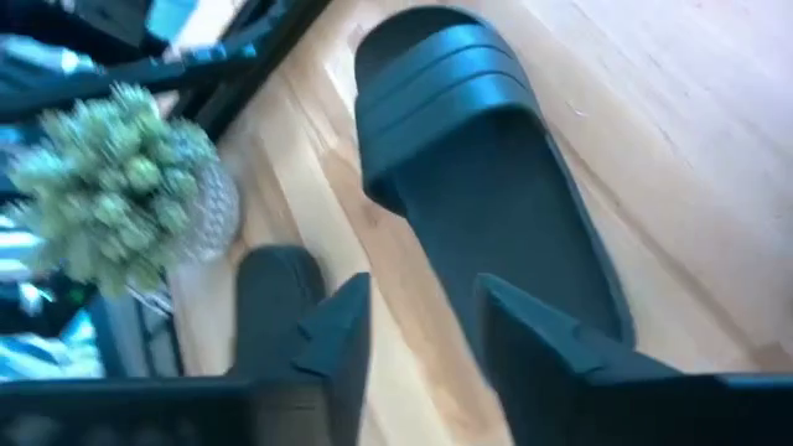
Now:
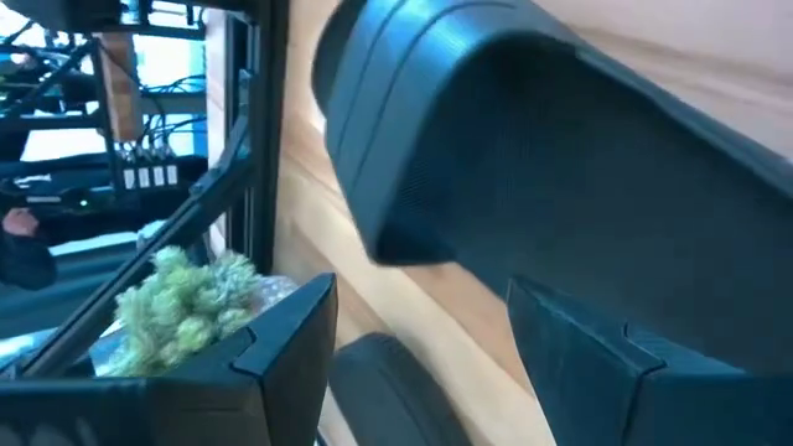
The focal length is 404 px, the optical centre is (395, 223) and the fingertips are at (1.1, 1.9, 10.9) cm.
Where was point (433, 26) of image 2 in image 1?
[483, 76]
